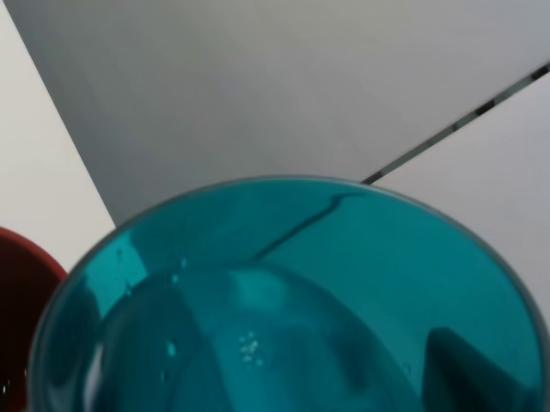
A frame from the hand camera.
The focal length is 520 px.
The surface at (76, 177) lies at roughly 11.1 inches from the camera.
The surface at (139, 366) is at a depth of 4.1 inches.
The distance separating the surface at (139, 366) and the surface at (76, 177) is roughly 7.9 inches.
